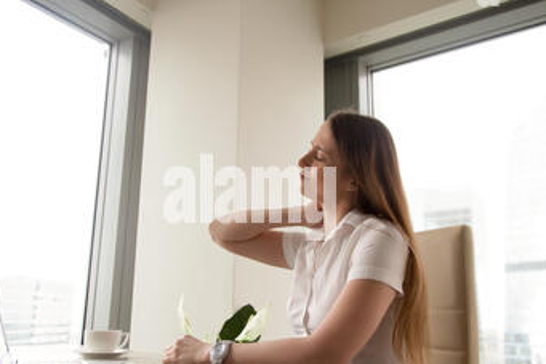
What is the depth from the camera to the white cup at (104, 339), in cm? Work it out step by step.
Edges: (84, 341), (128, 340)
Actual span across the view ≈ 9.9 cm
Apparent span = sqrt((128 - 84)^2 + (341 - 340)^2) = 44 px
Focal length ≈ 480 px
Distance from the camera = focal length * actual span / apparent span = 480 * 9.9 / 44 = 108.0 cm
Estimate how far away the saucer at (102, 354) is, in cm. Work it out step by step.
Edges: (77, 353), (128, 354)
Actual span across the view ≈ 11.2 cm
Apparent span = sqrt((128 - 77)^2 + (354 - 353)^2) = 51 px
Distance from the camera = focal length * actual span / apparent span = 480 * 11.2 / 51 = 105.4 cm
